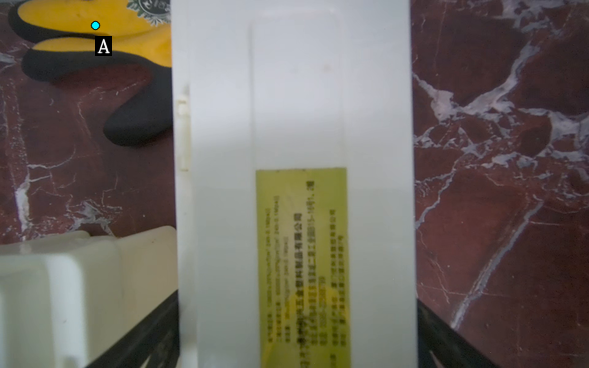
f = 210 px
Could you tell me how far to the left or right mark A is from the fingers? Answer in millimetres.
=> 140 mm to the left
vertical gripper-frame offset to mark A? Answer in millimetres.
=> 115 mm up
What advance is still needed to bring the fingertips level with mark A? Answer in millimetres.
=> around 114 mm
